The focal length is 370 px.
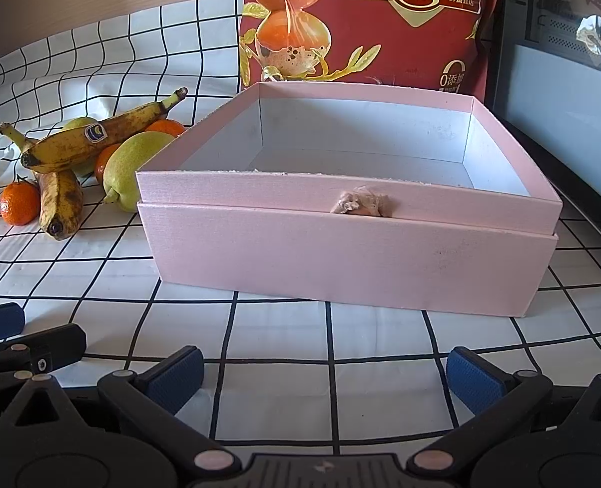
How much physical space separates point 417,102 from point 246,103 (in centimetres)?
14.2

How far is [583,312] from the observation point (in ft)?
0.529

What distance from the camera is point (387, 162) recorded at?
0.307 m

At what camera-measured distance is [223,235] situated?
167 mm

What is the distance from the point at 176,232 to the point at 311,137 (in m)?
0.187

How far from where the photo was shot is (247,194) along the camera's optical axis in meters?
0.153

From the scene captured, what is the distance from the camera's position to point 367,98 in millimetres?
295

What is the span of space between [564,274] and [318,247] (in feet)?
0.517

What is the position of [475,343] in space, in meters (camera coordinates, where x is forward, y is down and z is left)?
(0.154, 0.045, -0.080)

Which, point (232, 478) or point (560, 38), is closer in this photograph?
point (232, 478)

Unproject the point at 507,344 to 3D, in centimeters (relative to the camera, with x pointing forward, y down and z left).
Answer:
(15.1, 4.6, -9.6)

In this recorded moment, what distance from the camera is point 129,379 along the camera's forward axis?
82 mm

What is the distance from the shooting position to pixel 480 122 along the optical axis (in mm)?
257

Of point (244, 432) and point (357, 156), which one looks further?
point (357, 156)

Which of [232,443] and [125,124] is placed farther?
[125,124]

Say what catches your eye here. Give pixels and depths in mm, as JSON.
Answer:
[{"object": "tuft", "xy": [360, 202], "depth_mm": 145}, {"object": "pink box", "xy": [345, 251], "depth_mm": 159}]

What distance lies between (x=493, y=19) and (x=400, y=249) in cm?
31.7

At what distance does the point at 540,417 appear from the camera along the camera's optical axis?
0.067 meters
